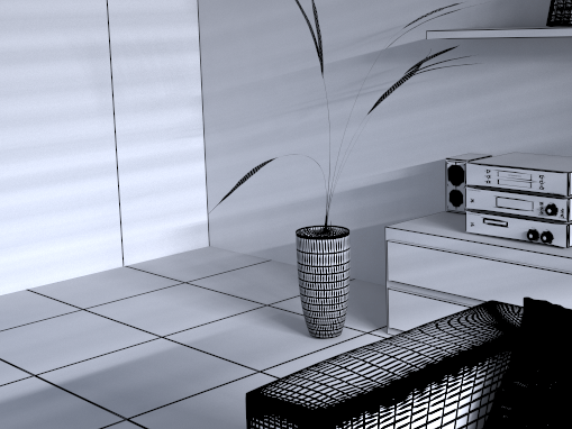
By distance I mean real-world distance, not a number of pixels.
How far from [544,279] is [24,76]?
2.68 metres

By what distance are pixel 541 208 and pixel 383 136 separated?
1.23m

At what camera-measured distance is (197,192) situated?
564 centimetres

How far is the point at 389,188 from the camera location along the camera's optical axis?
4692 mm

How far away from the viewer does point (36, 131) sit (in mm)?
4866

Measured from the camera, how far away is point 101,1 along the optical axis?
504 cm

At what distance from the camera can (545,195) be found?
356 centimetres

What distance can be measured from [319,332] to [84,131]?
1807 millimetres

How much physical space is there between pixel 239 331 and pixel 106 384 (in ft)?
2.43

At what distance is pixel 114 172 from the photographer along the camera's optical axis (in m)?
5.22

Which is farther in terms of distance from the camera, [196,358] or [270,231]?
[270,231]

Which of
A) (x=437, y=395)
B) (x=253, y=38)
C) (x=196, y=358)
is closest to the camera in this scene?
(x=437, y=395)

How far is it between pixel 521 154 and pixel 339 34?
123 centimetres

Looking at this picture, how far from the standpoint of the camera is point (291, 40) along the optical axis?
197 inches

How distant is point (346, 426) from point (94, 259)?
3443mm

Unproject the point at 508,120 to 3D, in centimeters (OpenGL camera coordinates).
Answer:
(92, 39, -417)

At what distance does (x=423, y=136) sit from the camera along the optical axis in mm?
4499

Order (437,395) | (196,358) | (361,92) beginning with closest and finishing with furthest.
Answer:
(437,395) → (196,358) → (361,92)

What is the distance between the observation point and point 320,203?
5.04m

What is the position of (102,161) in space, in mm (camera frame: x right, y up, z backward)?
(-964, 281, -5161)

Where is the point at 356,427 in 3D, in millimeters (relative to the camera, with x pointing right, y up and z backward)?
(138, -417, -1973)

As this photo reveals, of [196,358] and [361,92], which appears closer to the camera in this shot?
[196,358]
